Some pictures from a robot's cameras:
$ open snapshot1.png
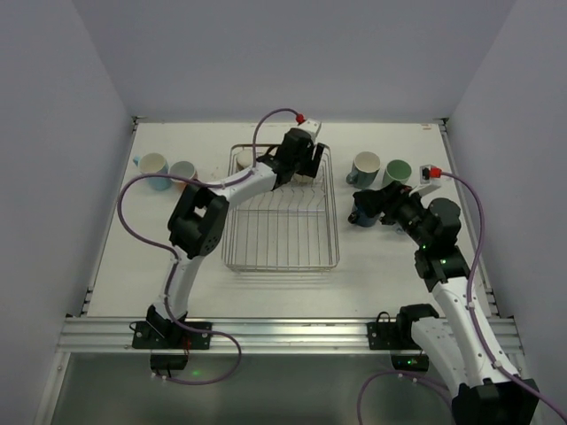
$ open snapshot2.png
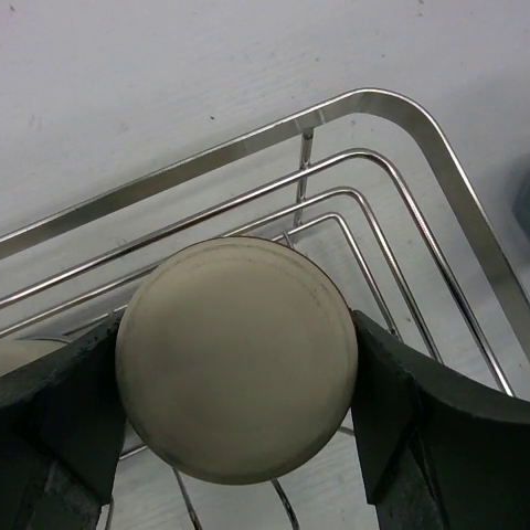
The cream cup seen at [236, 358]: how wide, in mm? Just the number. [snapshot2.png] 61
